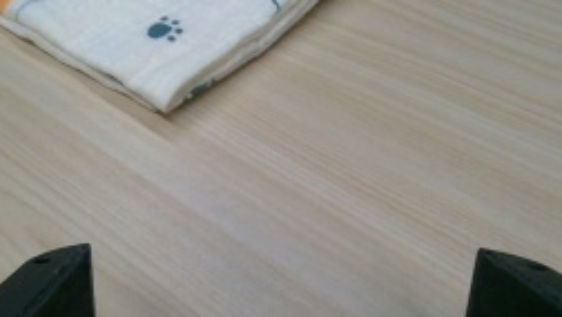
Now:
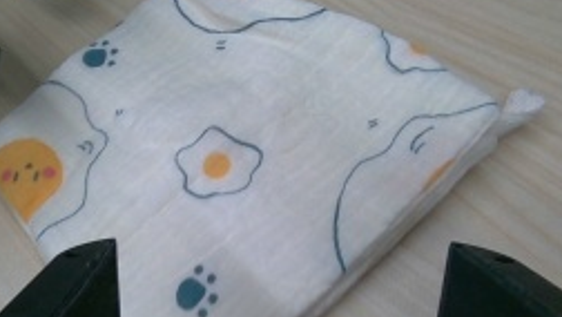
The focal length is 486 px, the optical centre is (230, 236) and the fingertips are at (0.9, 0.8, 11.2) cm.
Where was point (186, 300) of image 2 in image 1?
[156, 33]
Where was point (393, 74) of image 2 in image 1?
out of view
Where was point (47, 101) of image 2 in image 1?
out of view
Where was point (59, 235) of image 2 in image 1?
[37, 9]
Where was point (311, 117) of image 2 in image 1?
out of view
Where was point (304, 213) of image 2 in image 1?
out of view
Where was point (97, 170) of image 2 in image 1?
out of view
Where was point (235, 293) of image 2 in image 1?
[196, 26]
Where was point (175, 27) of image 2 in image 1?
out of view
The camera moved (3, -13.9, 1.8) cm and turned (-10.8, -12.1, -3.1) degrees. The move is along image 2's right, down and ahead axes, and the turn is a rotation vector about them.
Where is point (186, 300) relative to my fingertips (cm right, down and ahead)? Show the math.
In image 1: (156, 33)
Lens distortion: small
Without the rotation = (156, 33) rotated by (10.8, 12.1, 3.1) degrees = (272, -85)
Shift in y = -85 - 300 = -385 px
Pixels from centre = -85 - 236 = -321 px
Depth = (focal length * move down - pixels from centre * move ahead) / shift = (486 * (-13.9) - (-321) * 1.8) / (-385) = (-6755.4 - (-577.8)) / (-385) = -6177.6 / (-385) = 16.0 cm
Right of the camera = (x - centre x) * depth / focal length = (186 - 230) * 16.0 / 486 = -1.4 cm
Down from the camera = (y - centre y) * depth / focal length = (300 - 236) * 16.0 / 486 = 2.1 cm
From the fingertips = (right, down, depth) - fingertips = (-1.4, 2.1, 16.0) - (0.9, 0.8, 11.2) = (-2.3, 1.3, 4.8) cm
Would the fingertips close on that exact spot? no
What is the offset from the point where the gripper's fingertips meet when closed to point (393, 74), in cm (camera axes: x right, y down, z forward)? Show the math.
In image 1: out of view, so can't triangulate
Depth by eye ≈ 17.5 cm
Right of the camera = (x - centre x) * depth / focal length = (393 - 230) * 17.5 / 486 = 5.9 cm
Down from the camera = (y - centre y) * depth / focal length = (74 - 236) * 17.5 / 486 = -5.8 cm
From the fingertips = (right, down, depth) - fingertips = (5.9, -5.8, 17.5) - (0.9, 0.8, 11.2) = (5.0, -6.6, 6.3) cm
Would the fingertips close on that exact spot? no
